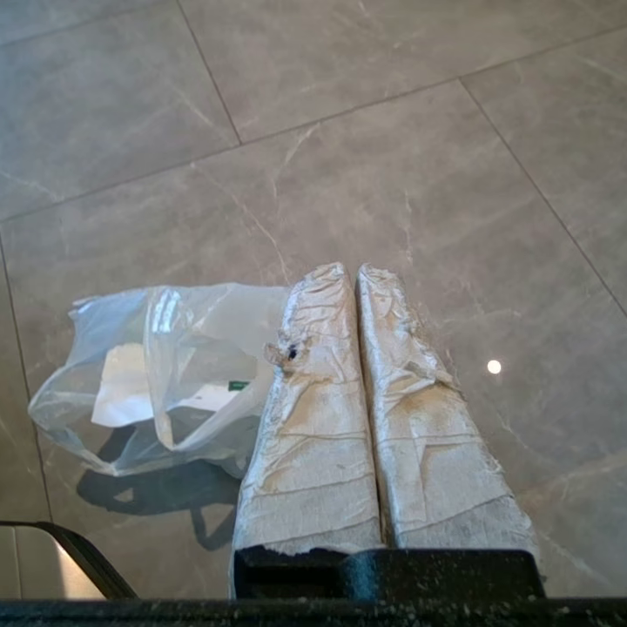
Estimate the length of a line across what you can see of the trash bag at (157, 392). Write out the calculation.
Physical size ≈ 20.0 cm
Opposite edges: (157, 469), (158, 287)
Apparent size = √((158 - 157)² + (469 - 287)²) = 182 px
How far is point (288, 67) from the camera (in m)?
1.03
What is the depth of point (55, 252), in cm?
87.1
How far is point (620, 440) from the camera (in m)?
0.73
